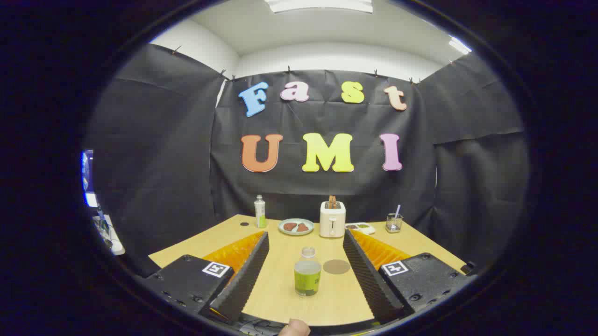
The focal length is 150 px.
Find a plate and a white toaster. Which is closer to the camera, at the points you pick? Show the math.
Plate: at (297, 220), depth ≈ 85.8 cm
White toaster: at (331, 215), depth ≈ 67.7 cm
Depths: 67.7 < 85.8
Answer: white toaster
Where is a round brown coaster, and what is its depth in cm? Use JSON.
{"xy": [337, 266], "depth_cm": 41.2}
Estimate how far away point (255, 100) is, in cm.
105.3
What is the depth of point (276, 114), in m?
1.048
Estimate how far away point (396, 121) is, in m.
0.939
